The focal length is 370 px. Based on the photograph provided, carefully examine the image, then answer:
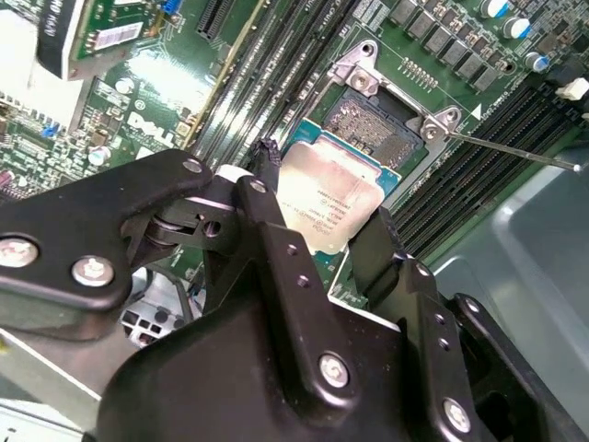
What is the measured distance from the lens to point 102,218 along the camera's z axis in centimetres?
7.3

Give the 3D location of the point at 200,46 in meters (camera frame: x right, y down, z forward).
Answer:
(-0.046, -0.084, 0.178)

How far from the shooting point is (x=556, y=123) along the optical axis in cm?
18.6

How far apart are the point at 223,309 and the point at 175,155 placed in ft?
0.176

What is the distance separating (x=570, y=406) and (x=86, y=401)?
16.7 centimetres

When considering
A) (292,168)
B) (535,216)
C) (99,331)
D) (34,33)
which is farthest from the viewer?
(535,216)

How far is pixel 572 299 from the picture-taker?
15.7 cm

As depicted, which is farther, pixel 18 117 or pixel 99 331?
pixel 18 117

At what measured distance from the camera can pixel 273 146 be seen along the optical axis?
14.6cm

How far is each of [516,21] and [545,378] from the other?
0.153 m

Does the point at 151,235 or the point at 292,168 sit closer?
the point at 151,235

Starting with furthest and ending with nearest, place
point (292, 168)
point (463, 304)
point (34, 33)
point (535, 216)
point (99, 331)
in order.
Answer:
1. point (535, 216)
2. point (34, 33)
3. point (292, 168)
4. point (463, 304)
5. point (99, 331)

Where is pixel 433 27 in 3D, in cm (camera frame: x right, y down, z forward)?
(6.4, -8.8, 16.6)

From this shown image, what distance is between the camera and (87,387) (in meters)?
0.056

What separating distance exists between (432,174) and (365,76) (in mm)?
70

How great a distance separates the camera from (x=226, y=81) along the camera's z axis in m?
0.185

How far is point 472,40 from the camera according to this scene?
0.170 metres

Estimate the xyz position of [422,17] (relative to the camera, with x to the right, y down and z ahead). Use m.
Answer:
(0.057, -0.089, 0.160)

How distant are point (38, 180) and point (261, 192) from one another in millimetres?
187

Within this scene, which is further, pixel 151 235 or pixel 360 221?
pixel 360 221

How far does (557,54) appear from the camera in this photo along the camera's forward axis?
0.564 ft

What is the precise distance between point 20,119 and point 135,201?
0.574ft

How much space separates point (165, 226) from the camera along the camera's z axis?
103mm
